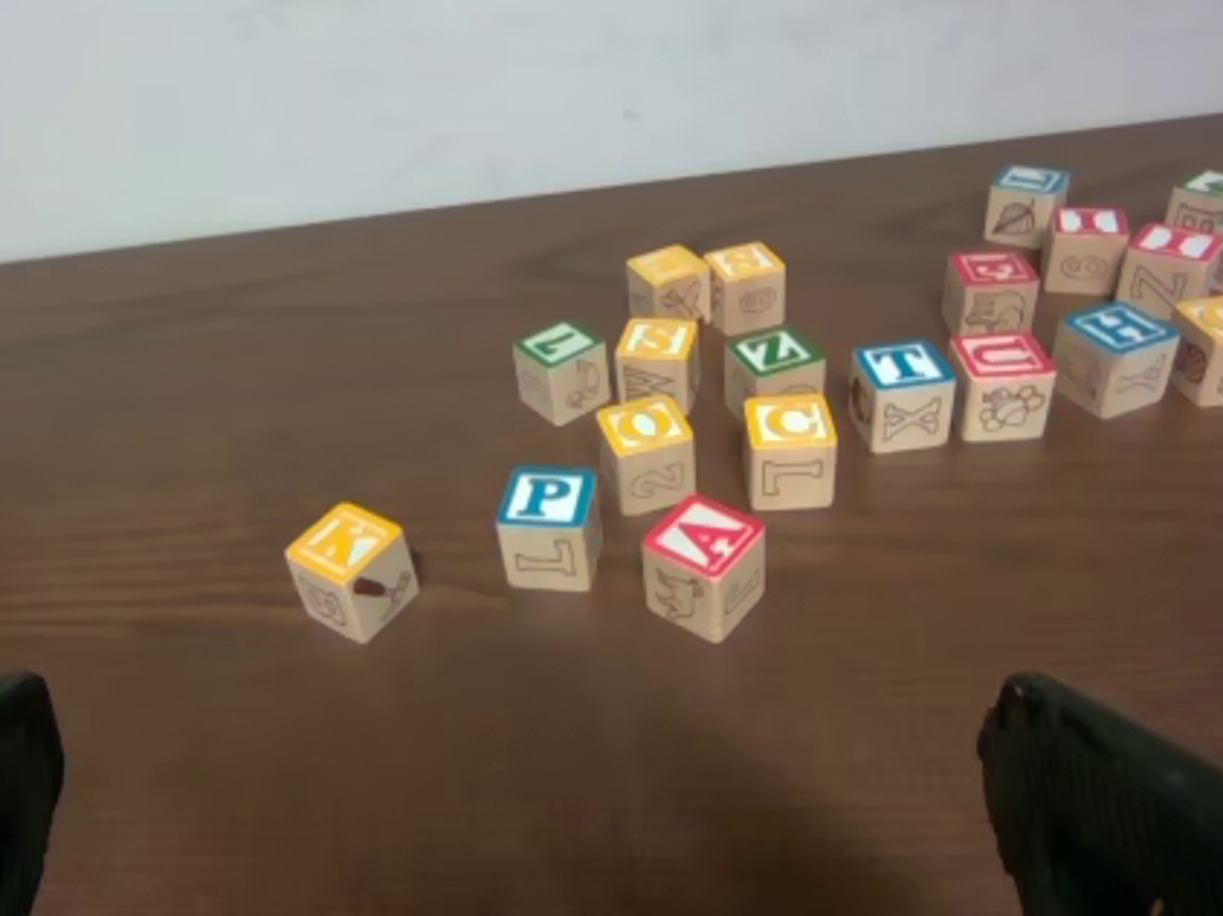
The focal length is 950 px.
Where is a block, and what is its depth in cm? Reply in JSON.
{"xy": [702, 543], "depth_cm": 29.4}
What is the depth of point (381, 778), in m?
0.276
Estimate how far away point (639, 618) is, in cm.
31.2
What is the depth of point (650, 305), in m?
0.444
